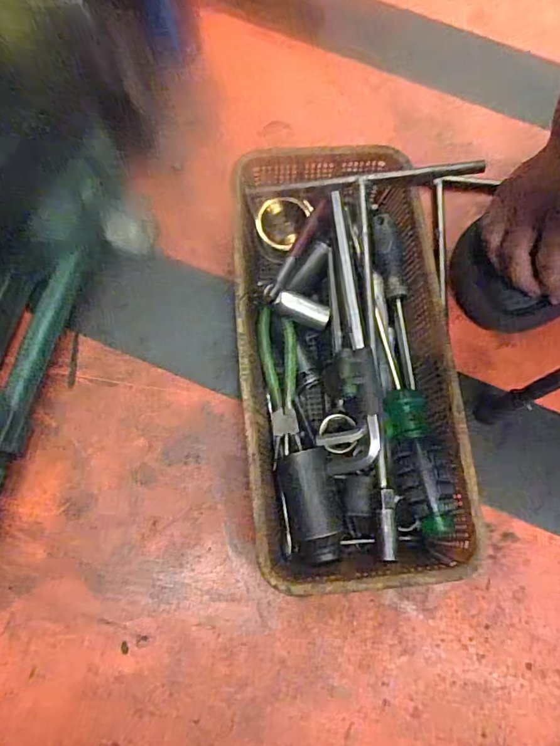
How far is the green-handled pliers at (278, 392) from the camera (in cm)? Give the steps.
Opposite edges: (266, 304), (281, 455)
True span across the view ≈ 12.1 cm
Span in the image = √((281 − 266)² + (455 − 304)²) = 152 px
Focal length ≈ 500 px
Distance = focal length × true span / span in the image = 500 × 12.1 / 152 = 39.8 cm
